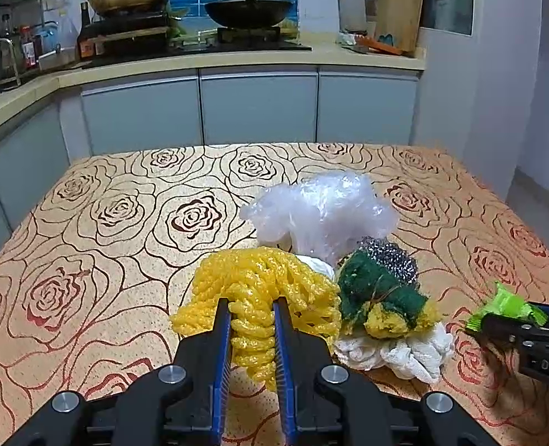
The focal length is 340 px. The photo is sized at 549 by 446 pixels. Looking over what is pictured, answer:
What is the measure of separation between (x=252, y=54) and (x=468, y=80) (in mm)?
639

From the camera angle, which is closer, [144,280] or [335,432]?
[335,432]

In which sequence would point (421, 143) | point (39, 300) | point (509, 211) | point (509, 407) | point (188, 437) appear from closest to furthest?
point (188, 437) → point (509, 407) → point (39, 300) → point (509, 211) → point (421, 143)

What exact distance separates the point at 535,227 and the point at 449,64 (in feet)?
4.219

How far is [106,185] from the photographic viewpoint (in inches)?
17.01

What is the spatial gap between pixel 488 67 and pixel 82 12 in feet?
4.938

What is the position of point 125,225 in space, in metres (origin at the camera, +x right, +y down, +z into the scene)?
(-0.162, 0.002, 0.351)

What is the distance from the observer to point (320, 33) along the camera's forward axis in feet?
4.595

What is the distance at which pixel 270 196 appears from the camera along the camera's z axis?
0.912ft

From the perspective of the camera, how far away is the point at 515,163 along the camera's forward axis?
0.991m

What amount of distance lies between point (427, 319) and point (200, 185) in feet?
1.070

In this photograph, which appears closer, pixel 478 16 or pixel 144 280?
pixel 144 280

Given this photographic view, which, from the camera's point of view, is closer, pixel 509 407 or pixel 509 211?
pixel 509 407

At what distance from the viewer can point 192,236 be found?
33.6 centimetres

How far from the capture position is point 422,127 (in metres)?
1.094

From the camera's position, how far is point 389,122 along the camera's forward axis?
1111 mm

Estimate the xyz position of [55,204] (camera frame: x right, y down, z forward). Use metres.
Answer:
(-0.288, -0.025, 0.387)

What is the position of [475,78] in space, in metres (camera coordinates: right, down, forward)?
(0.580, -0.407, 0.790)

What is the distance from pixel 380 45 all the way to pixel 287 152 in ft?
2.639

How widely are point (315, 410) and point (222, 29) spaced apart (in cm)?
128.9

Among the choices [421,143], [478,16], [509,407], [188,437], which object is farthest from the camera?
[421,143]

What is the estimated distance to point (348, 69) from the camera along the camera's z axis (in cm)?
98.5

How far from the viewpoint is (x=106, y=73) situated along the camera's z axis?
83.5cm
